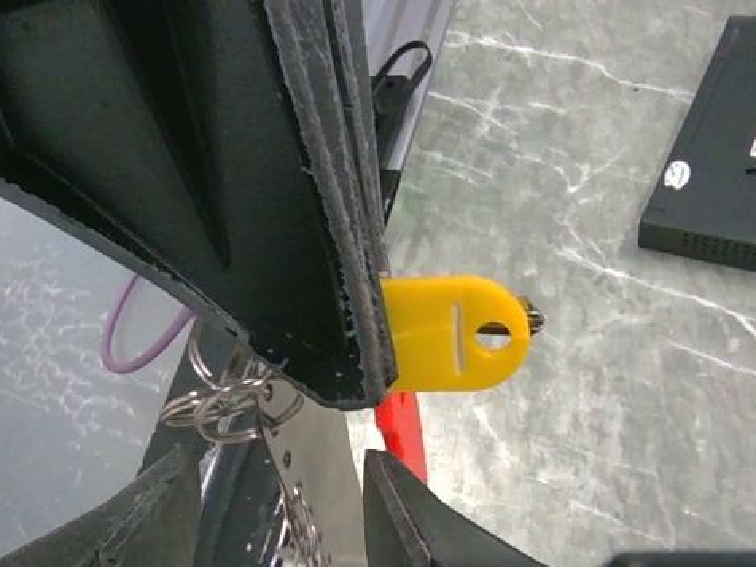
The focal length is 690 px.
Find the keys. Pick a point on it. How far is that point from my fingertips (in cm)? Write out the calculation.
Where the fingertips would meet: at (281, 466), depth ≈ 14.9 cm
Keys: at (449, 332), depth ≈ 12.2 cm
Ahead = object depth - fingertip depth = 12.2 - 14.9 = -2.7 cm
Right of the fingertips ≈ 3.1 cm
Down from the fingertips ≈ -2.7 cm
Straight-line distance = √(ahead² + right² + down²) = √((-2.7)² + 3.1² + (-2.7)²) = 4.9 cm
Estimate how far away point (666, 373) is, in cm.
37.3
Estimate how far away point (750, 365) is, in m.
0.359
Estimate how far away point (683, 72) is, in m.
0.446
